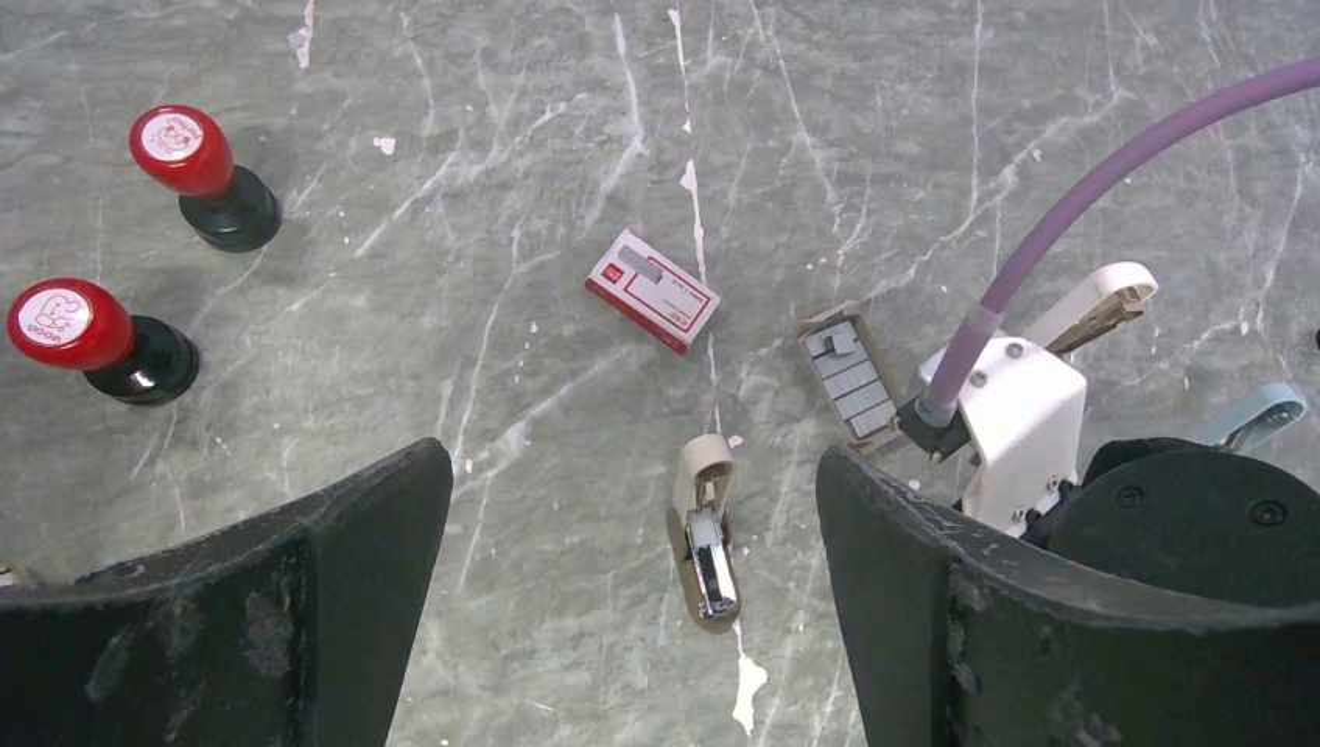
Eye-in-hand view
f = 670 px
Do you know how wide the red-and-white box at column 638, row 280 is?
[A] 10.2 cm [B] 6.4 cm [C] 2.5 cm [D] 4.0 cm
D
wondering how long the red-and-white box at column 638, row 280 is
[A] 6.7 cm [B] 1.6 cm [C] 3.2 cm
A
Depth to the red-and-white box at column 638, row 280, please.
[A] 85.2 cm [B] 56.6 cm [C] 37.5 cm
C
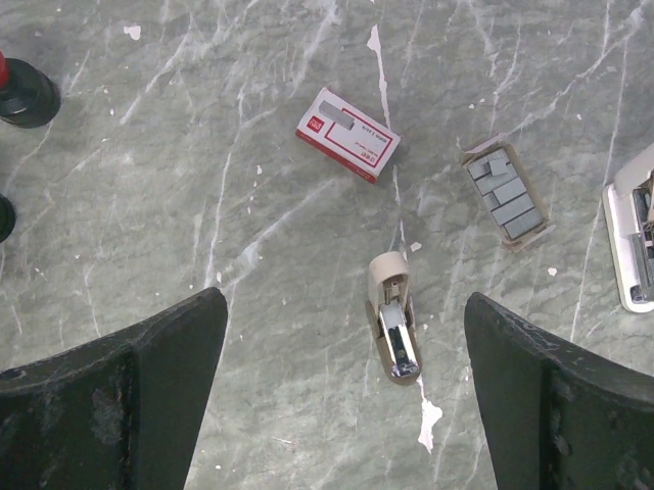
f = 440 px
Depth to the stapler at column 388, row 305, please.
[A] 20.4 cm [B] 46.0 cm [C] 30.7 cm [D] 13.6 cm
C
